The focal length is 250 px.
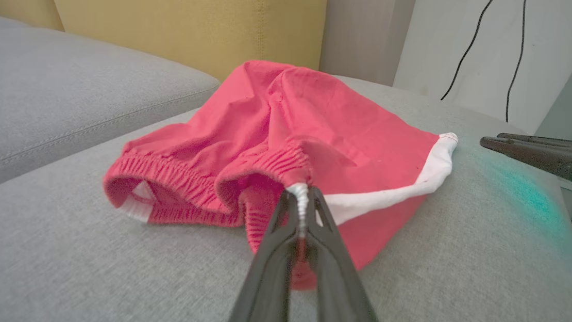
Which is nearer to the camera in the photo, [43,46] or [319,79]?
[319,79]

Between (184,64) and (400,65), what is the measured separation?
751 mm

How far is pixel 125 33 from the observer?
85.2 centimetres

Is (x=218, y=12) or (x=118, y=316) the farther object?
(x=218, y=12)

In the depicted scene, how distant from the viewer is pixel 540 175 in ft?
0.953

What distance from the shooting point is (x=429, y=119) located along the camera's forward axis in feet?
1.279

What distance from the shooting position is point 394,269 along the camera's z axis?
16.1 centimetres

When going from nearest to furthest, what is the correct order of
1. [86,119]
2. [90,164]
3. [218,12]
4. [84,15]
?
[90,164] < [86,119] < [218,12] < [84,15]

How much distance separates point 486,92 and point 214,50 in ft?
2.901

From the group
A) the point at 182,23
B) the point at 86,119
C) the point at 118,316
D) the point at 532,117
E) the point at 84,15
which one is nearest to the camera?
the point at 118,316

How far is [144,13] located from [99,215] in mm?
780

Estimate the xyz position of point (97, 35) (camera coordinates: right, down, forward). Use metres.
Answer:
(-0.698, -0.463, 0.972)

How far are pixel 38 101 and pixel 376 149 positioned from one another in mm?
508

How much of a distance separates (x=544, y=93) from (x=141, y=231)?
1.103m

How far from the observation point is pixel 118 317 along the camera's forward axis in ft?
0.407

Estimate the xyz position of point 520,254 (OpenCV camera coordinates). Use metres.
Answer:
(0.191, 0.076, 0.183)

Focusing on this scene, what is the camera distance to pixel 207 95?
1.842 feet

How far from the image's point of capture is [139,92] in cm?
47.8

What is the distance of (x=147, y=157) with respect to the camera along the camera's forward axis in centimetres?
16.7

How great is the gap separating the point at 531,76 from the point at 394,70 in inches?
16.55

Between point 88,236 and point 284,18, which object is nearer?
point 88,236

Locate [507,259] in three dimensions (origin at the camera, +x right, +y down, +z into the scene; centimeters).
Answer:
(17.4, 7.7, 17.7)

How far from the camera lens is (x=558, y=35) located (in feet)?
2.166
